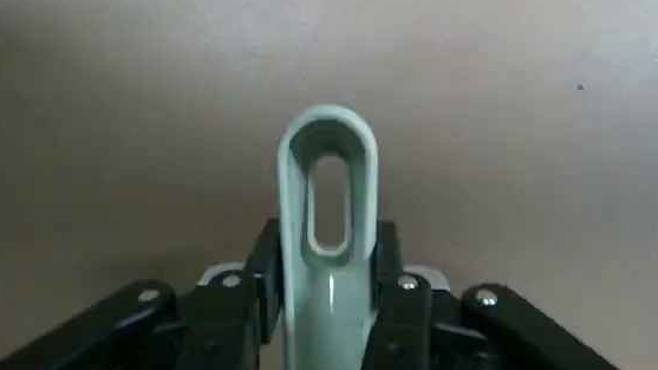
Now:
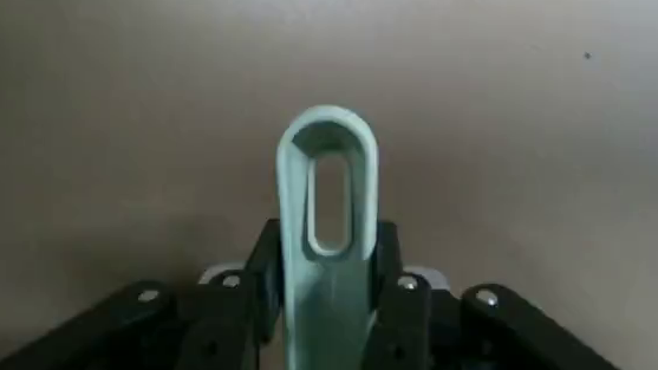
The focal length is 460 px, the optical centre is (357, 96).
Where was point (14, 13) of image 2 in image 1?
[3, 42]
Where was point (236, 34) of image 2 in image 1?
[241, 66]
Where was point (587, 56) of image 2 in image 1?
[580, 88]
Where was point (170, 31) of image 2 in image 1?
[172, 62]
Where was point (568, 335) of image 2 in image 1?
on the gripper
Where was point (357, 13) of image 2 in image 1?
[361, 47]
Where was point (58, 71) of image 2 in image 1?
[47, 102]
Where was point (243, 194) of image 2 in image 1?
[245, 230]
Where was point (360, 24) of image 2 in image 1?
[365, 57]
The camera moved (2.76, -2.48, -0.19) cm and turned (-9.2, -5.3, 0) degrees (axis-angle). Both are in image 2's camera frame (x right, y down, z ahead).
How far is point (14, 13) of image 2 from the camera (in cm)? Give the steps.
Match in image 1: (3, 42)
Lens distortion: small
With the camera's turn undone = (3, 42) rotated by (9.2, 5.3, 0) degrees = (57, -29)
Parallax in x = 57 - 14 = 43 px
Pixels from centre = 57 - 357 = -300 px
Depth = (focal length × move right - pixels from centre × move ahead) / parallax = (460 × 2.76 - (-300) × (-0.19)) / 43 = (1269.6 - 57) / 43 = 1212.6 / 43 = 28.2 cm
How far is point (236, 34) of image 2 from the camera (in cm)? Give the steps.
Match in image 1: (241, 66)
Lens distortion: small
With the camera's turn undone = (241, 66) rotated by (9.2, 5.3, 0) degrees = (283, -8)
Parallax in x = 283 - 236 = 47 px
Pixels from centre = 283 - 357 = -74 px
Depth = (focal length × move right - pixels from centre × move ahead) / parallax = (460 × 2.76 - (-74) × (-0.19)) / 47 = (1269.6 - 14.06) / 47 = 1255.54 / 47 = 26.7 cm
